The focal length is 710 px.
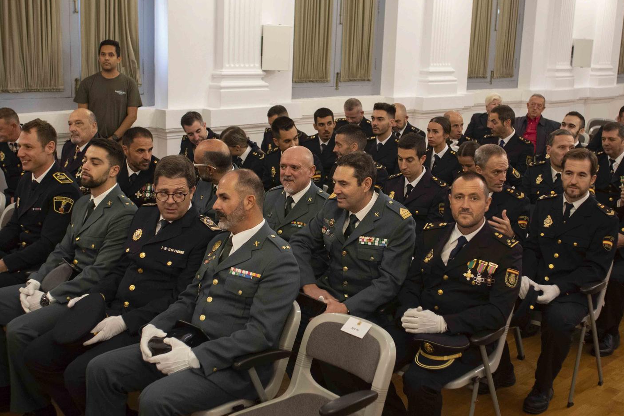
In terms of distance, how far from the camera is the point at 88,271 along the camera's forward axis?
11.1 ft

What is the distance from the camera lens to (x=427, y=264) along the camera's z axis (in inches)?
131

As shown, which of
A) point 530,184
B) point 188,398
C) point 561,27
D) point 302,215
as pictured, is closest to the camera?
point 188,398

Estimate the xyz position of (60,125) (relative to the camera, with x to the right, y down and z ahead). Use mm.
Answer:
(-2127, -701, 6011)

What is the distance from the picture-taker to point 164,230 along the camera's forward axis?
3.28m

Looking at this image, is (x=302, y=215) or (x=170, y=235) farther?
(x=302, y=215)

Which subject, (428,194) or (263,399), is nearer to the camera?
(263,399)

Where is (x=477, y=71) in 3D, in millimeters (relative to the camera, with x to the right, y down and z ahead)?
(2334, -1915, 9940)

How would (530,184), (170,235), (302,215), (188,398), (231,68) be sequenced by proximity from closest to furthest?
(188,398), (170,235), (302,215), (530,184), (231,68)

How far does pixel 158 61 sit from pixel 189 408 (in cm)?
447

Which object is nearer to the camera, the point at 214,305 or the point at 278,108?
the point at 214,305

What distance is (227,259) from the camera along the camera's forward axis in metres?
2.92

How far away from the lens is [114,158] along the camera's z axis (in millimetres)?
3560

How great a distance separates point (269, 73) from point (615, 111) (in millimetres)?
7751

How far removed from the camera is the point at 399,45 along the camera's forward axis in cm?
842

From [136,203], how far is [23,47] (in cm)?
198

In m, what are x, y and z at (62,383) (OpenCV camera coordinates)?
(-1.08, 0.76, 3.11)

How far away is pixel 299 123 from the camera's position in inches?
304

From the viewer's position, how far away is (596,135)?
712 centimetres

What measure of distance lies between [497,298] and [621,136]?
310cm

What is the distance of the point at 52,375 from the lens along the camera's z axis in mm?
3089

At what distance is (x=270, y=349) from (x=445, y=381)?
80cm

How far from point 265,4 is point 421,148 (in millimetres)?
3174
